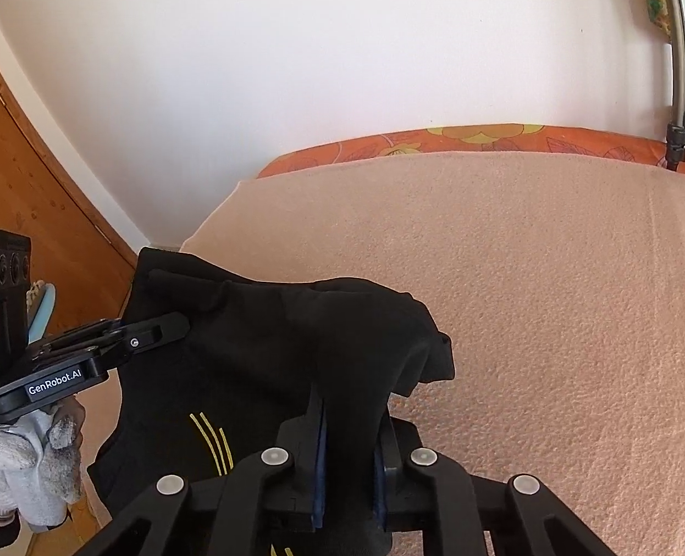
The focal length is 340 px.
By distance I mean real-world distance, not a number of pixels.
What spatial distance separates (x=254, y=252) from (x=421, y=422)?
0.929 ft

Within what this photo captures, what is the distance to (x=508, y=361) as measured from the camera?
17.6 centimetres

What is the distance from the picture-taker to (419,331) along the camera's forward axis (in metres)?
0.12

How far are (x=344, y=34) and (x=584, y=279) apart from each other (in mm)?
428

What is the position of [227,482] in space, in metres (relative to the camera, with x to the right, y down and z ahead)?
(-0.026, 0.045, 0.062)

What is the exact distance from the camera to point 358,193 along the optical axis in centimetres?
38.1

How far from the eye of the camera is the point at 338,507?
0.284ft

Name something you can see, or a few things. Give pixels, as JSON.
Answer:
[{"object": "pants", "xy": [283, 351]}]

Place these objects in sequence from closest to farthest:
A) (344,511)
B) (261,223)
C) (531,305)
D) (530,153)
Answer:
(344,511)
(531,305)
(530,153)
(261,223)

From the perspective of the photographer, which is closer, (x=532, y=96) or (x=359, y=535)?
(x=359, y=535)

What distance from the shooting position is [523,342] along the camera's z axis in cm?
18.0

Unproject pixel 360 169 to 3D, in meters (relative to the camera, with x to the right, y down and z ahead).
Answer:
(0.024, -0.142, 0.426)

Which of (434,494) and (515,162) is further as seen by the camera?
(515,162)

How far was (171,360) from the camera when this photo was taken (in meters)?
0.20

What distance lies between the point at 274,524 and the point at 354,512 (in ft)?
0.13

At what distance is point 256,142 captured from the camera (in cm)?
61.7

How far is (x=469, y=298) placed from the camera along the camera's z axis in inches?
8.65

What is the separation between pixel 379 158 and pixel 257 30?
0.29m
